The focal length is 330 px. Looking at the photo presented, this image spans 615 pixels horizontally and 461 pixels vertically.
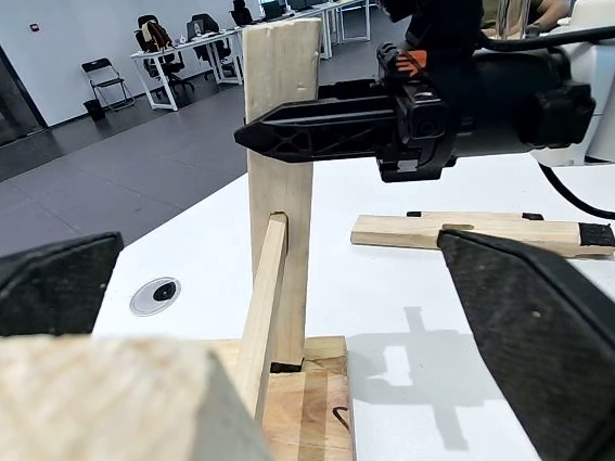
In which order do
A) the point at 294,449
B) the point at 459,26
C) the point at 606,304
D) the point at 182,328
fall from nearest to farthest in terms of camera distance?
1. the point at 606,304
2. the point at 459,26
3. the point at 294,449
4. the point at 182,328

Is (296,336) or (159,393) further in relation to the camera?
(296,336)

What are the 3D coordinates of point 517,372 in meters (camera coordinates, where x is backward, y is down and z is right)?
(-0.066, 0.028, 0.042)

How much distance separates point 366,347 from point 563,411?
24.6cm

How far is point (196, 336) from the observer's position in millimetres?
331

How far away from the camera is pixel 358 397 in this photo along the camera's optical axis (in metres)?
0.252

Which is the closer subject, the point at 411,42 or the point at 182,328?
the point at 411,42

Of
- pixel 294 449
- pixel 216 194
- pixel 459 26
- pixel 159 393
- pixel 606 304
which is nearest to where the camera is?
pixel 159 393

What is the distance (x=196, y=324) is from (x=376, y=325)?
0.186m

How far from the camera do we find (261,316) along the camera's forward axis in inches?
5.81

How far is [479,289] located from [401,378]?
0.704 feet

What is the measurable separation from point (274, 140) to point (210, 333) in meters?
0.234

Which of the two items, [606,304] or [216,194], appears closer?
[606,304]

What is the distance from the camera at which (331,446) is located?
22.4cm

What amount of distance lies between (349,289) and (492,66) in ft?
0.805

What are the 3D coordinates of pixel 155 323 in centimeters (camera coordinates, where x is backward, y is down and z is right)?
(-35.6, 10.2, -16.6)

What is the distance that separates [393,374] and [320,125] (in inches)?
8.10

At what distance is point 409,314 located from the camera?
31.4 cm

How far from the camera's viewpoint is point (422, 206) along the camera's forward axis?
17.97 inches

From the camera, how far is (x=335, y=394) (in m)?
0.250

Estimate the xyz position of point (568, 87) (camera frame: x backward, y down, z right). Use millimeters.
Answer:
(-149, -64, 117)

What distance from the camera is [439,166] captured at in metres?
0.170

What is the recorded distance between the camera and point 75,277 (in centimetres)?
7.4
